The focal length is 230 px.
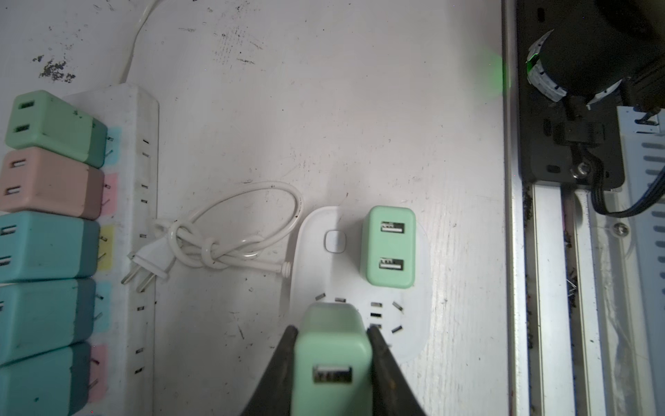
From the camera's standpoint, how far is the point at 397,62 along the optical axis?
0.769 feet

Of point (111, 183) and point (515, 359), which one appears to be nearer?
point (515, 359)

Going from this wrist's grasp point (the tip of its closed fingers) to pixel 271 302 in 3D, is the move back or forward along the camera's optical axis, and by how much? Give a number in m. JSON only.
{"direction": "forward", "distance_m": 0.102}

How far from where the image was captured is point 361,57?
239 millimetres

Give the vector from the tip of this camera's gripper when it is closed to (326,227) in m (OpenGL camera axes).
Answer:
(-0.002, 0.033, -0.080)

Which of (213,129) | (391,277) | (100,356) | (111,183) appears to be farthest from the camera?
(213,129)

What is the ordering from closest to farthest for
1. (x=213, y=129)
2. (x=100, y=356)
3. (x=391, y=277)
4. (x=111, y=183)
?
(x=391, y=277) < (x=100, y=356) < (x=111, y=183) < (x=213, y=129)

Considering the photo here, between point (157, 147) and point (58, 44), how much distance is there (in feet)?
0.672

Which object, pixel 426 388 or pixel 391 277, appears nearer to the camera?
pixel 391 277

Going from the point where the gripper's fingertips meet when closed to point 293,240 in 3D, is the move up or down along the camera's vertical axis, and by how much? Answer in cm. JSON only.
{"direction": "up", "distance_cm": 2.0}

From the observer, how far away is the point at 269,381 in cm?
6.6

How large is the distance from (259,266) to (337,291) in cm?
7.3

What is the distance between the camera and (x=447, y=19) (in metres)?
0.240

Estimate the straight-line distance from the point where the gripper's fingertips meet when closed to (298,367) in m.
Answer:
0.021

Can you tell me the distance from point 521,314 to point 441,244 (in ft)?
0.243

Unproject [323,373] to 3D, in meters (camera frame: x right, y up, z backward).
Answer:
(-0.003, -0.051, -0.075)

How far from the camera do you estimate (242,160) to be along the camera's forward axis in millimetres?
226

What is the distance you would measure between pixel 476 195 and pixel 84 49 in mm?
453

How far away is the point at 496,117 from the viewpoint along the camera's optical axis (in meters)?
0.214

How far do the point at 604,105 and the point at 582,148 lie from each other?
4.5 cm

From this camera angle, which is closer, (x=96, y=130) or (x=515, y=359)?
(x=515, y=359)

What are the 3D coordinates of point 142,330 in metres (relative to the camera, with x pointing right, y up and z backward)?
(-0.150, -0.095, -0.186)

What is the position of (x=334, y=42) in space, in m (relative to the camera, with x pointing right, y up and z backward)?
(0.004, 0.158, -0.246)

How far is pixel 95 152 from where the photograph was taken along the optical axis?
0.637 feet

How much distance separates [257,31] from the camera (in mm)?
258

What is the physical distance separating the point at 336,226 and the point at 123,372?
7.12 inches

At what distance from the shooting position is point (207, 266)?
186 millimetres
